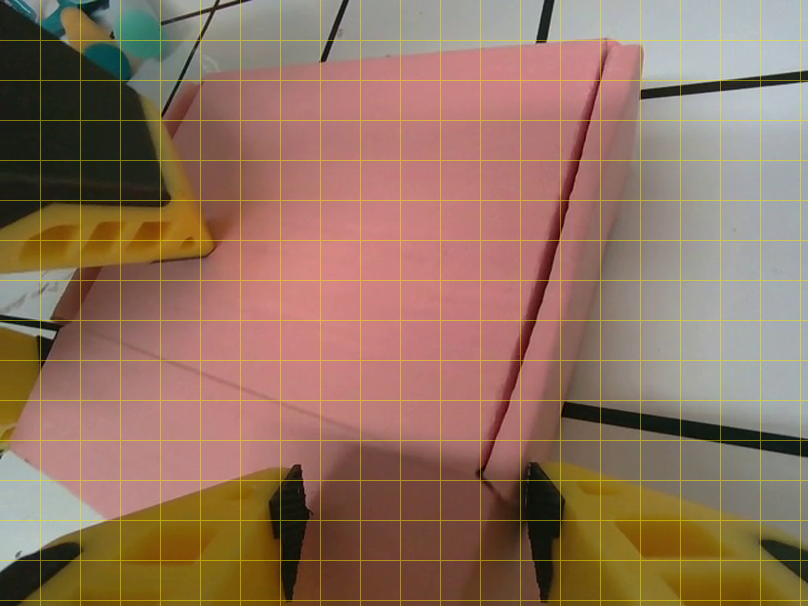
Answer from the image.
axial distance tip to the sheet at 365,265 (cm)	4.1
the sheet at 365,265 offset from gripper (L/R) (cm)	1.1 left
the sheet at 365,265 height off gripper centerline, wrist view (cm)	2.9 up
